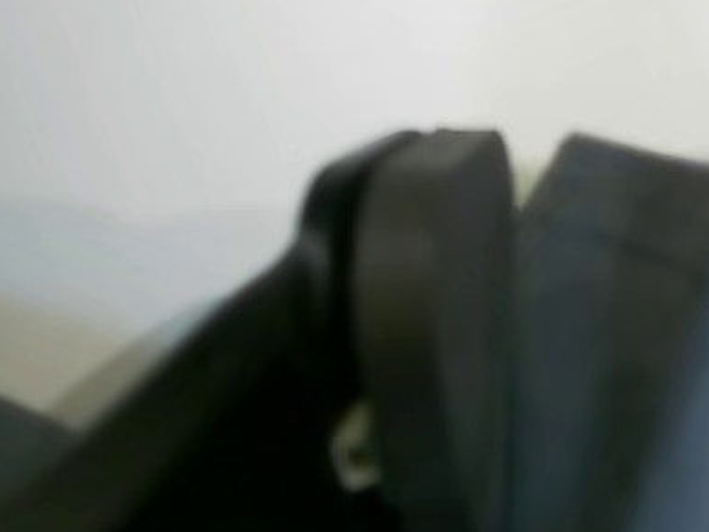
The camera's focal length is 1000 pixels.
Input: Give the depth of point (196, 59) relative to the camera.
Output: approximately 6.7 inches
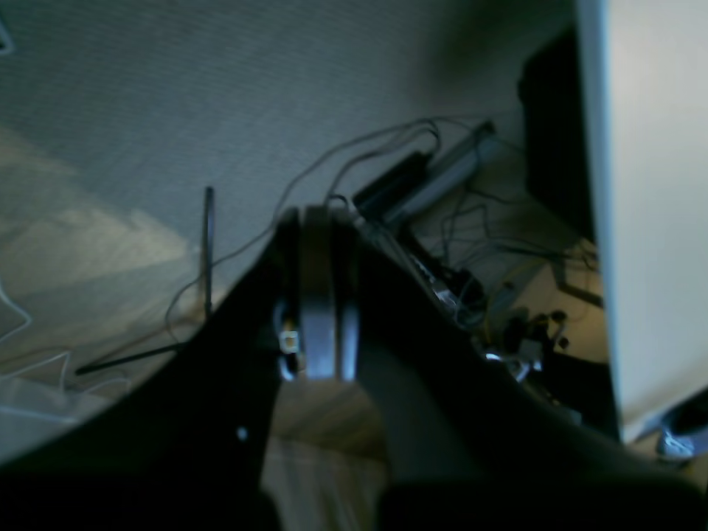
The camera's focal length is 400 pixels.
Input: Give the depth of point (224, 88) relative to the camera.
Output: approximately 31.5 inches
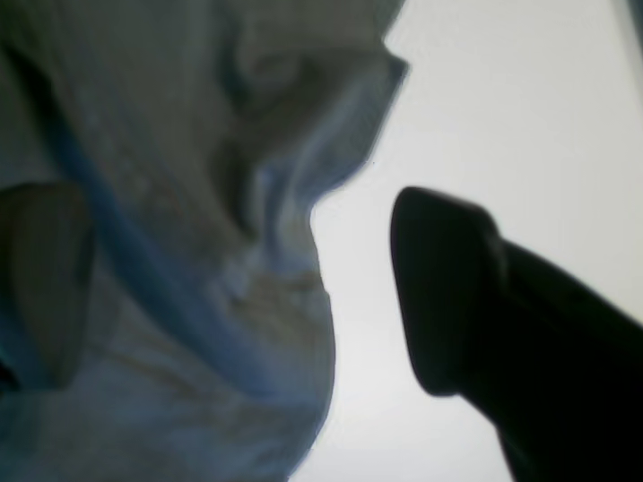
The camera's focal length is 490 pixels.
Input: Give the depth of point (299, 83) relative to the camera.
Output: approximately 7.2 inches
